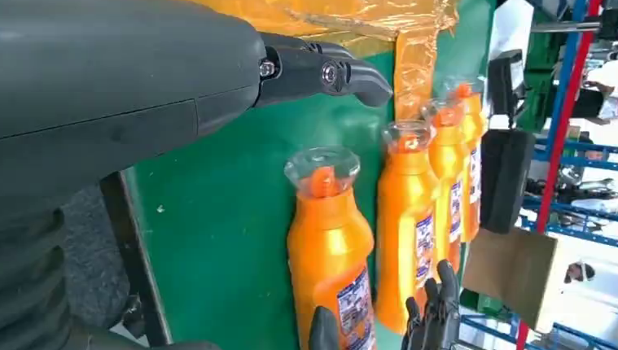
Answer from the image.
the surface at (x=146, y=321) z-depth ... 0.252 m
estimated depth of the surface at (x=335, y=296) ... 0.312 m
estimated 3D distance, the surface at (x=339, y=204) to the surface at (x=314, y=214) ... 0.023 m
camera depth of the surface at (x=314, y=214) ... 0.296 m
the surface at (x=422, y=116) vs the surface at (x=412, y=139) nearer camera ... the surface at (x=412, y=139)
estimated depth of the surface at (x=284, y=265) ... 0.333 m
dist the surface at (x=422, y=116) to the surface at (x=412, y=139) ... 0.137 m
